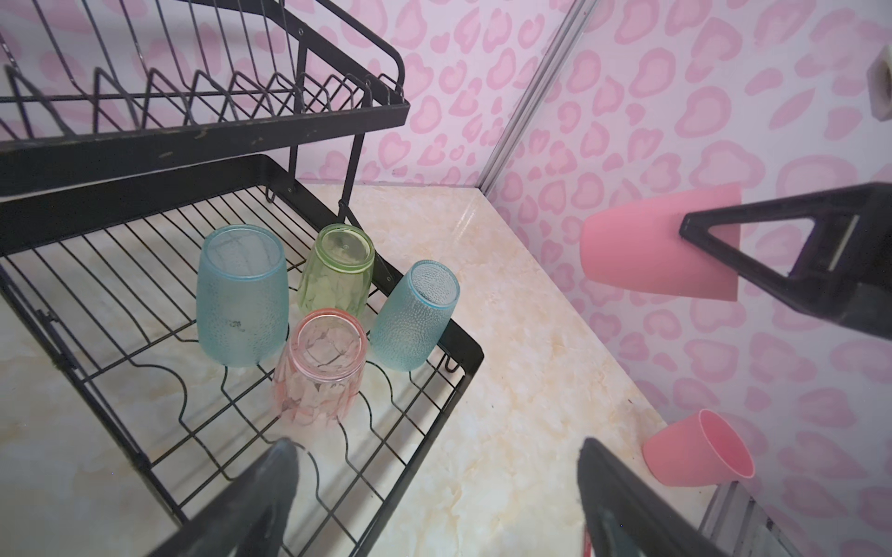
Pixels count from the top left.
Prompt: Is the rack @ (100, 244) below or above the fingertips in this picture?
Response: above

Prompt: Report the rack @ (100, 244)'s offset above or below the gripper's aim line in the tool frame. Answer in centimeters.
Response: 3.3 cm down

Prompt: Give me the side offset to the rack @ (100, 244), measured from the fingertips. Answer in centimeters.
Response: 35.9 cm to the left

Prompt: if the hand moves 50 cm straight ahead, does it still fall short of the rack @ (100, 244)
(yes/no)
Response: no

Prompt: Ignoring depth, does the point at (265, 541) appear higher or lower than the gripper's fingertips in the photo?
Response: lower

